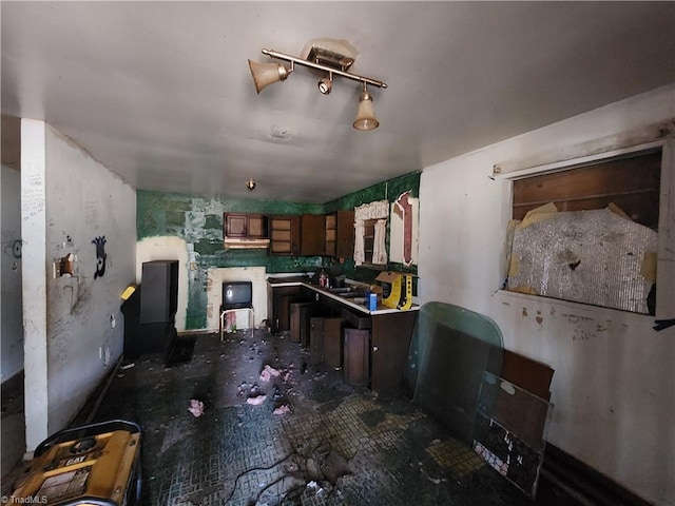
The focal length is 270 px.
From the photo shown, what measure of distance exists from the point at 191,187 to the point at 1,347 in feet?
8.57

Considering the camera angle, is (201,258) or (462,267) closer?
(462,267)

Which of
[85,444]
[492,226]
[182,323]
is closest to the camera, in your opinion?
[85,444]

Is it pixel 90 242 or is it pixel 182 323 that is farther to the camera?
pixel 182 323

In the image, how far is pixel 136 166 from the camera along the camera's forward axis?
2.89 metres

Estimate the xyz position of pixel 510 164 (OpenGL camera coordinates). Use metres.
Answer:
(1.32, 0.67, -2.05)

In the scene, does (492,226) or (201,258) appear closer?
(492,226)

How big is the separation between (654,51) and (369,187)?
2855mm

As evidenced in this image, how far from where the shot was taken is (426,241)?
2861mm

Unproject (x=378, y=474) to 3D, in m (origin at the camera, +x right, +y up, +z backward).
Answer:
(0.27, -1.46, -1.76)

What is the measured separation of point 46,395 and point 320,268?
3955 mm

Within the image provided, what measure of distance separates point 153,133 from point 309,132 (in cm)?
116

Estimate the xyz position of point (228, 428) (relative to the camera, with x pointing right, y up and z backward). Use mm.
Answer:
(-893, -1437, -2195)

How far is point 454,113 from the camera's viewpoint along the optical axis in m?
1.65

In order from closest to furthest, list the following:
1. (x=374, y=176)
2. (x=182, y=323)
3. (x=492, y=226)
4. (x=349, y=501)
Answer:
(x=349, y=501)
(x=492, y=226)
(x=374, y=176)
(x=182, y=323)

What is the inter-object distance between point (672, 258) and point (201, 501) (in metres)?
2.85

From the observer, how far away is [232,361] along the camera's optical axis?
3508 mm

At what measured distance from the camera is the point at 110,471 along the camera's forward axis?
3.84 ft

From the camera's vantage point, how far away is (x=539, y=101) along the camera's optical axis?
1510 mm

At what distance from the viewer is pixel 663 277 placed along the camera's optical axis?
4.48 feet

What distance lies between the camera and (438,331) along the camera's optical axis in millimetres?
2621

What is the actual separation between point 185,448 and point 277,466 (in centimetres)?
74

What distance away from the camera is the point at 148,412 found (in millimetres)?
2395
